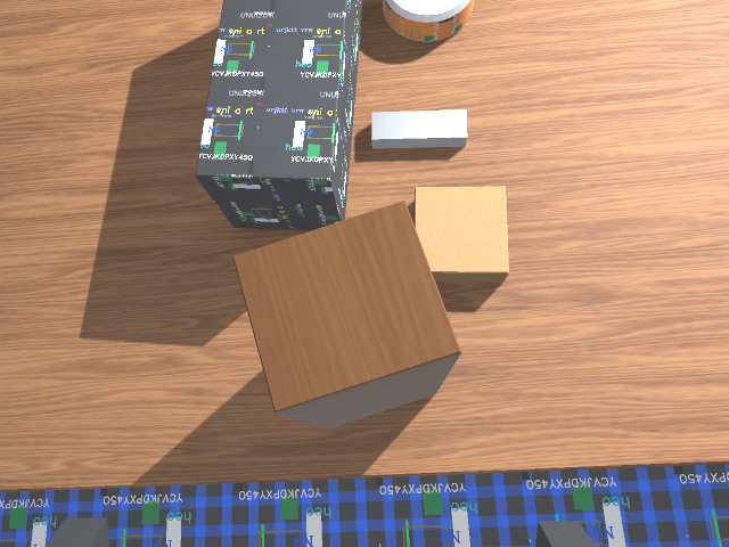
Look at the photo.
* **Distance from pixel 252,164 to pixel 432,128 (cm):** 17.7
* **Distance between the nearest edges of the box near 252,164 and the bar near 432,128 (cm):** 1.8
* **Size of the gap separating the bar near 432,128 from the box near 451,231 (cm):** 5.0
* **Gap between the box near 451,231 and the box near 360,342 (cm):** 2.0
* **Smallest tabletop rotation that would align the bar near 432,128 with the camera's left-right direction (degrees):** 1
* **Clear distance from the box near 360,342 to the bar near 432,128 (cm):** 14.1
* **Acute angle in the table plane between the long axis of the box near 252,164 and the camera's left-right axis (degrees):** 86
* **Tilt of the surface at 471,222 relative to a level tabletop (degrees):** 0
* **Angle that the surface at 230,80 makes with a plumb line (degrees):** 90
